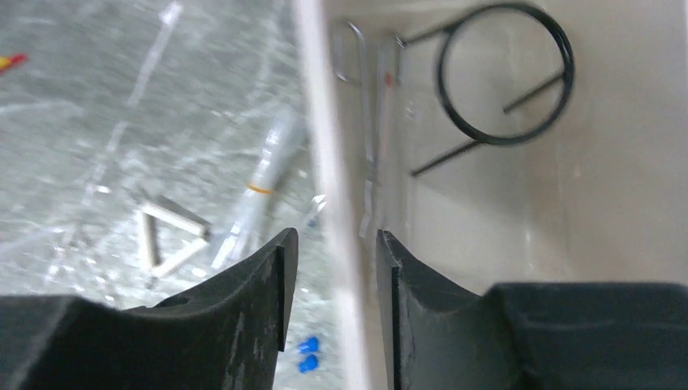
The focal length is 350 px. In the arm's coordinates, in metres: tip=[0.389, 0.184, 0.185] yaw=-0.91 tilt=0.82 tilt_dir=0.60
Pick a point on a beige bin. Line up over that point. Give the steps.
Beige bin: pixel (560, 207)
Where the gripper would land: (335, 227)
Offset right in the picture ≈ 0.196 m
Offset up in the picture ≈ -0.002 m
Picture right, in the arm's axes = (cos(yaw), sin(yaw)) = (cos(-0.91), sin(-0.91)) = (0.614, -0.790)
Picture up, in the arm's axes = (-sin(yaw), cos(yaw)) = (0.790, 0.614)
Move = offset right × picture right + offset up × picture up = 0.196 × (0.614, -0.790) + (-0.002) × (0.790, 0.614) = (0.119, -0.156) m
Goal = tip + move = (0.389, 0.184) + (0.119, -0.156) = (0.508, 0.028) m
Length of the move = √(0.119² + (-0.156)²) = 0.196 m
Already lined up (within 0.02 m)? 0.196 ≥ 0.02, so no
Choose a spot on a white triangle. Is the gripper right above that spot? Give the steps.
White triangle: pixel (151, 211)
Where the gripper would land: (335, 227)
Offset right in the picture ≈ -0.162 m
Offset up in the picture ≈ -0.005 m (measured parallel to the ground, though from here the point appears above the landing spot)
Picture right, in the arm's axes = (cos(yaw), sin(yaw)) = (cos(-0.91), sin(-0.91)) = (0.614, -0.790)
Picture up, in the arm's axes = (-sin(yaw), cos(yaw)) = (0.790, 0.614)
Move = offset right × picture right + offset up × picture up = -0.162 × (0.614, -0.790) + (-0.005) × (0.790, 0.614) = (-0.103, 0.125) m
Goal = tip + move = (0.389, 0.184) + (-0.103, 0.125) = (0.286, 0.309) m
Length of the move = √((-0.103)² + 0.125²) = 0.162 m
Lined up (within 0.02 m)? 0.162 ≥ 0.02, so no
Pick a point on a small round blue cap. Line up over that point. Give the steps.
Small round blue cap: pixel (309, 365)
Where the gripper would land: (335, 227)
Offset right in the picture ≈ -0.023 m
Offset up in the picture ≈ -0.150 m
Picture right, in the arm's axes = (cos(yaw), sin(yaw)) = (cos(-0.91), sin(-0.91)) = (0.614, -0.790)
Picture up, in the arm's axes = (-sin(yaw), cos(yaw)) = (0.790, 0.614)
Move = offset right × picture right + offset up × picture up = -0.023 × (0.614, -0.790) + (-0.150) × (0.790, 0.614) = (-0.133, -0.074) m
Goal = tip + move = (0.389, 0.184) + (-0.133, -0.074) = (0.256, 0.110) m
Length of the move = √((-0.133)² + (-0.074)²) = 0.152 m
Already lined up (within 0.02 m)? 0.152 ≥ 0.02, so no
